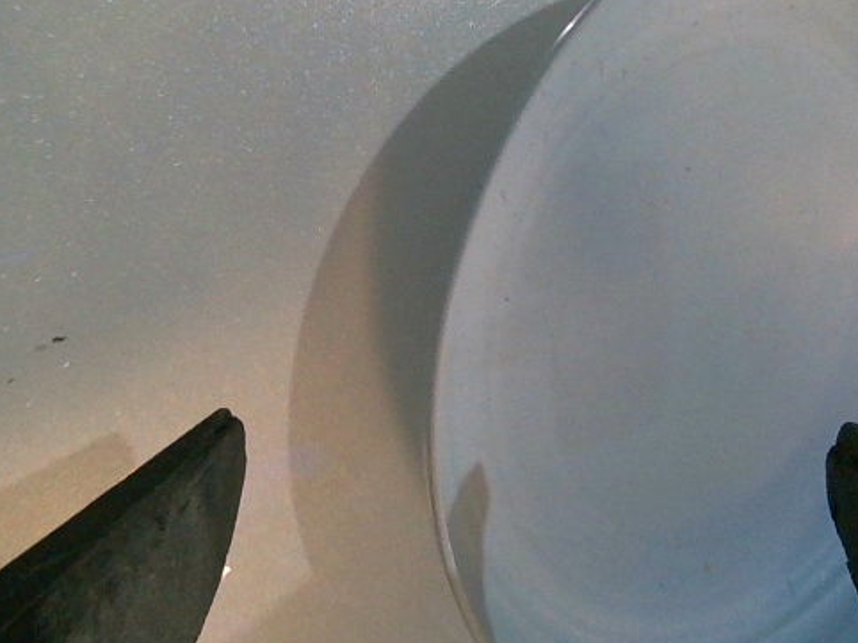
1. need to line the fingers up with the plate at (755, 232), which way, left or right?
right
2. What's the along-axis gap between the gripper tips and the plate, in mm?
83 mm
